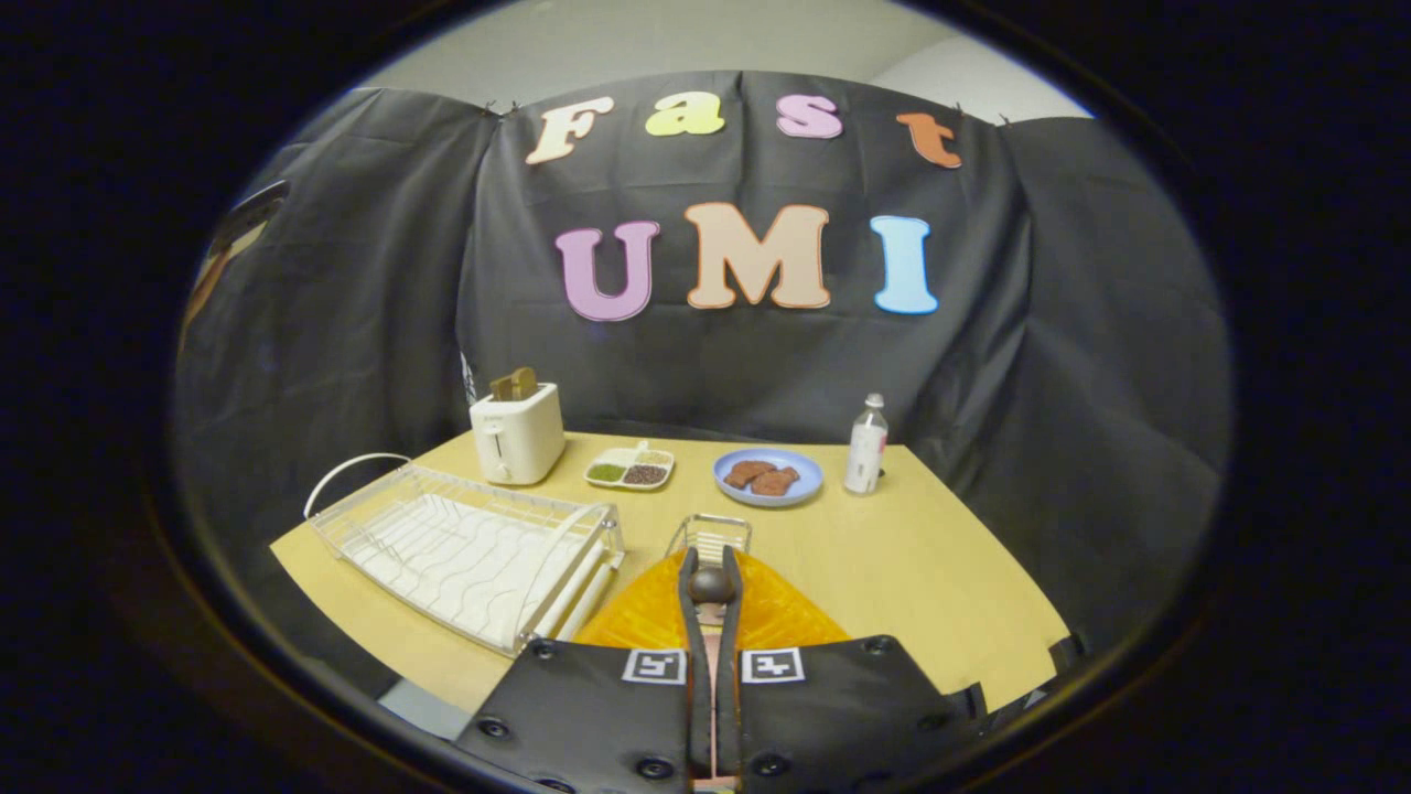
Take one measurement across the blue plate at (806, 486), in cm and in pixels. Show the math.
True size ≈ 20.0 cm
Edges: (714, 477), (822, 477)
Apparent size = 822 − 714 = 108 px
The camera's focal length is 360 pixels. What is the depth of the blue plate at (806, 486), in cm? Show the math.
Distance from the camera = focal length × true size / apparent size = 360 × 20.0 / 108 = 66.7 cm
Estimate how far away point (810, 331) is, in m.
0.87
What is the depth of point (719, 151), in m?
0.73
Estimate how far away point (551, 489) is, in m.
0.61
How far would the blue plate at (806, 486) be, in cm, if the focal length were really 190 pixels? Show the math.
Distance from the camera = focal length × true size / apparent size = 190 × 20.0 / 108 = 35.2 cm
